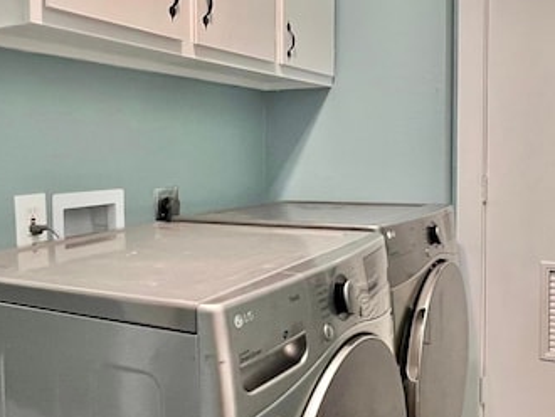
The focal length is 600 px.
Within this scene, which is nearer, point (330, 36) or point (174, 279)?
point (174, 279)

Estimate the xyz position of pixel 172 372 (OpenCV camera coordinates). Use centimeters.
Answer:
(-14, 21, 78)

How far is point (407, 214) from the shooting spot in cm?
179

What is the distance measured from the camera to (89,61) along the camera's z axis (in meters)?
1.59

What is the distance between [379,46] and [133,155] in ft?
3.35

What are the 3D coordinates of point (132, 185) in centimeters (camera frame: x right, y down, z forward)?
(-43, -7, 176)

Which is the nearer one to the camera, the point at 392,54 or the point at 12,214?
the point at 12,214

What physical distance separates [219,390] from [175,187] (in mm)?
1242

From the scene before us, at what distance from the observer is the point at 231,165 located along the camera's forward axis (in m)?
2.26

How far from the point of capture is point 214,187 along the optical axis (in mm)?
2163

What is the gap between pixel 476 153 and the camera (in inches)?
84.3

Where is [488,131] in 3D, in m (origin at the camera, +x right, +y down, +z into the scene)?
(0.75, -0.27, 2.13)

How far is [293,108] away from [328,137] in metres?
0.20

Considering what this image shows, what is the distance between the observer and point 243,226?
1637mm

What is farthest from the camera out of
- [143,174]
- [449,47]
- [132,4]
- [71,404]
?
[449,47]

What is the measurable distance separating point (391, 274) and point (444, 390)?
20.6 inches

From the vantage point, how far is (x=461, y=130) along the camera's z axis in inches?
84.9

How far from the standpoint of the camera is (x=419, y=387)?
149cm

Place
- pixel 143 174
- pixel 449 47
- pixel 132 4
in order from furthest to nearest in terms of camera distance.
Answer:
pixel 449 47
pixel 143 174
pixel 132 4

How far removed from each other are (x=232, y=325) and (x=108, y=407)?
0.22 metres

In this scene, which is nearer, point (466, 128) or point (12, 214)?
point (12, 214)

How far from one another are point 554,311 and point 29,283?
1.79 metres

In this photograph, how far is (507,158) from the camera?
211cm
